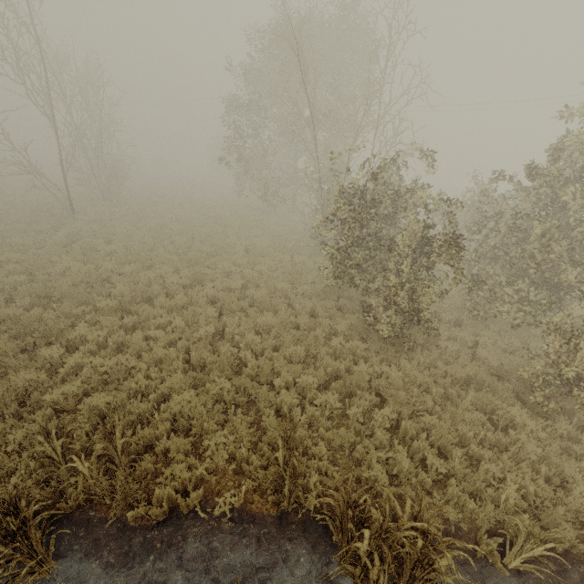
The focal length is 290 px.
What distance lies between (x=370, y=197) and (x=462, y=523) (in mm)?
7816

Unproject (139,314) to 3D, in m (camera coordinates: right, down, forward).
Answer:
(-4.82, 0.70, 9.20)

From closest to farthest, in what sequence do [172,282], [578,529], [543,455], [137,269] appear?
[578,529] → [543,455] → [172,282] → [137,269]

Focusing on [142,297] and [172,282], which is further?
[172,282]

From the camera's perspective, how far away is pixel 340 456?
5.60m

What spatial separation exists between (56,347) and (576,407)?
11.9 metres

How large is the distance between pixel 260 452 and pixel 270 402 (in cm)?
128

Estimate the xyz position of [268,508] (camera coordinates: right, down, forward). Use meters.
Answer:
(-0.38, 3.49, 4.71)

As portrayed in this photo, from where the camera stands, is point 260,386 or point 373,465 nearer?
point 373,465

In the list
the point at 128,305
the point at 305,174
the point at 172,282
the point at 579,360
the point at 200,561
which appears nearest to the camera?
the point at 200,561

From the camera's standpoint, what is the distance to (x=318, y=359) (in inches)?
310

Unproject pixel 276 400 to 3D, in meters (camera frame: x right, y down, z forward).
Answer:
(-0.33, 2.36, 6.38)

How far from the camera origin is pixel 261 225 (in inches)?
811

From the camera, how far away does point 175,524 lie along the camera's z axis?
4.45 metres

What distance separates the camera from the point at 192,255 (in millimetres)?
13461

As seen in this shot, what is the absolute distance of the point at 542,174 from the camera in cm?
748

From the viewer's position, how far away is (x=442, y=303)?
1106 centimetres

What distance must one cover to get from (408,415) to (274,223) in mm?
16912

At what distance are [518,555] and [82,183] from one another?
29502 millimetres

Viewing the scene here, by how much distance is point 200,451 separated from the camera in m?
5.51

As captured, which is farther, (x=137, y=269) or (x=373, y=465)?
(x=137, y=269)

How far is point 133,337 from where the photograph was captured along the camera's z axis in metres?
7.54

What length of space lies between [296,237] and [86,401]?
13.3 meters
